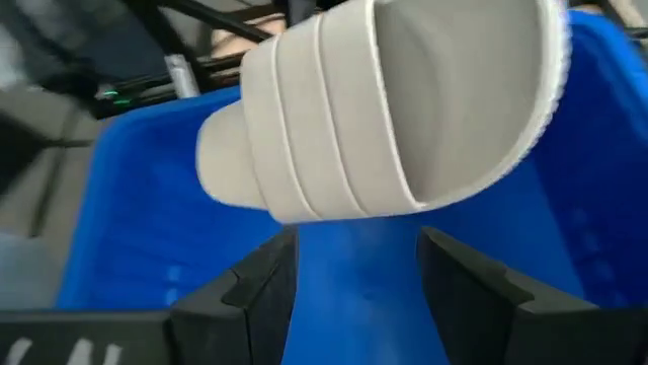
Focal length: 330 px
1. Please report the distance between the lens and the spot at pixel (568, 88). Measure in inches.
Approximately 14 inches.
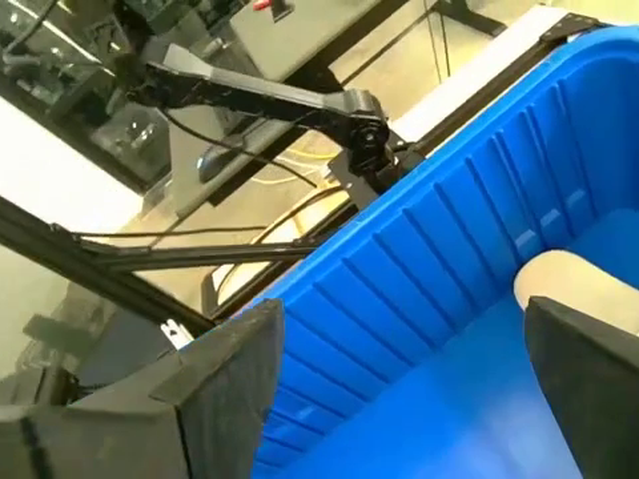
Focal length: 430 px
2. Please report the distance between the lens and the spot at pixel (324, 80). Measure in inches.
Approximately 34 inches.
